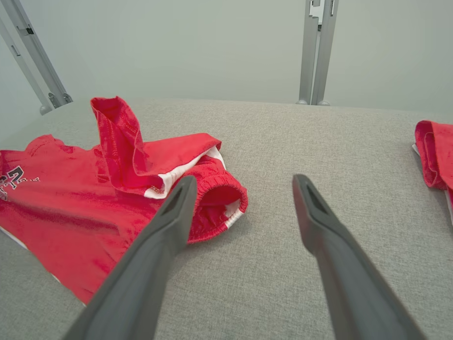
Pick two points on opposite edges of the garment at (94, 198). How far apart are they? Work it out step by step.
Actual size ≈ 25.3 cm
Edges: (16, 240), (212, 137)
Size in pixels = √((212 − 16)² + (240 − 137)²) = 221 px
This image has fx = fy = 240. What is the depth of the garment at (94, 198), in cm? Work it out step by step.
Distance from the camera = focal length × actual size ÷ size in pixels = 240 × 25.3 ÷ 221 = 27.5 cm
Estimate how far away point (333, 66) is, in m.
0.671
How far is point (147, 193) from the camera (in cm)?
22.0
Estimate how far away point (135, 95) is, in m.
0.930
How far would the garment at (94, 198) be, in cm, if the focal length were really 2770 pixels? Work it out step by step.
Distance from the camera = focal length × actual size ÷ size in pixels = 2770 × 25.3 ÷ 221 = 317.1 cm
